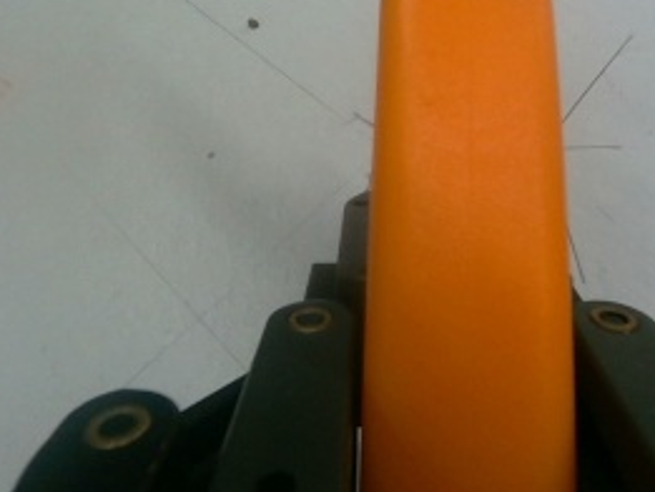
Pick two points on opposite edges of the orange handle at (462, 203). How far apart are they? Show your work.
Physical size ~ 2.4 cm
Opposite edges: (372, 203), (563, 203)
Size in the image = 563 - 372 = 191 px
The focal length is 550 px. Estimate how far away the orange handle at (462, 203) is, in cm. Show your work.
Depth = focal length * physical size / size in the image = 550 * 2.4 / 191 = 6.9 cm
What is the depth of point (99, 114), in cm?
23.5
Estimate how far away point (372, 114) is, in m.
0.224
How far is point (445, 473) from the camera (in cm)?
6.2
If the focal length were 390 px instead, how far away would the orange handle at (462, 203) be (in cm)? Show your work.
Depth = focal length * physical size / size in the image = 390 * 2.4 / 191 = 4.9 cm
